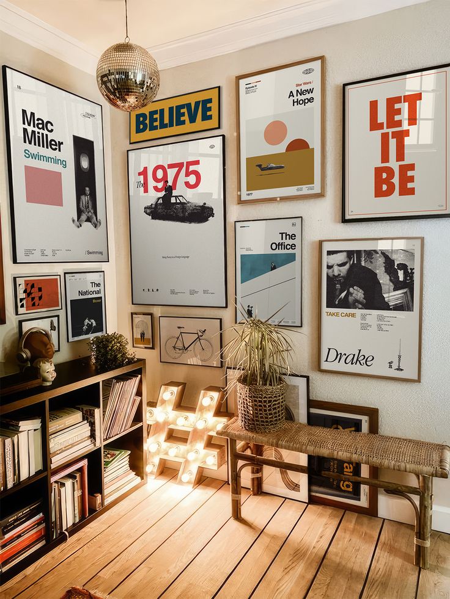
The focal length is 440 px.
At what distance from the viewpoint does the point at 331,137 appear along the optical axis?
2.33 metres

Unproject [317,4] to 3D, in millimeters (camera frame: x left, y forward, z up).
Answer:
(-468, 2254, 1501)

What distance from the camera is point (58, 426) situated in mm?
2209

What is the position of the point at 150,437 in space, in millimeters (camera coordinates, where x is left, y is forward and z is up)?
(475, 2836, -884)

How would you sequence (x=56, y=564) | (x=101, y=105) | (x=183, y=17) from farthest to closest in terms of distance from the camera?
(x=101, y=105)
(x=183, y=17)
(x=56, y=564)

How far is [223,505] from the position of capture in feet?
8.11

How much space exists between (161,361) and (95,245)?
0.86 meters

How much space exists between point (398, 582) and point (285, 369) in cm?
110

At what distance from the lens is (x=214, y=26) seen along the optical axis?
250 cm

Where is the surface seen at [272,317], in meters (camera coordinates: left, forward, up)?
(-0.27, 2.53, -0.10)

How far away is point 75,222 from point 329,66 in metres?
1.68

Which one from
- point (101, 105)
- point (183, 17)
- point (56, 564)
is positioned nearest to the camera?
point (56, 564)

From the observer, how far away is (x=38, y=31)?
95.0 inches

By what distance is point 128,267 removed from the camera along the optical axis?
2998 millimetres

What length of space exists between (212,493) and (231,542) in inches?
18.7

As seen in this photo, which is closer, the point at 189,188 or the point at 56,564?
the point at 56,564

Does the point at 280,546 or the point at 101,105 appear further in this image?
the point at 101,105

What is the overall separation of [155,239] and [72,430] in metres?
1.26

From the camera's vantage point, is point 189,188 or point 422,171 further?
point 189,188

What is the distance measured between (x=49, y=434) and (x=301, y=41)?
7.83ft

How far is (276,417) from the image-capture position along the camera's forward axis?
2266mm

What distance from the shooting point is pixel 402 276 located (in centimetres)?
219

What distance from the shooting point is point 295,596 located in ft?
5.90
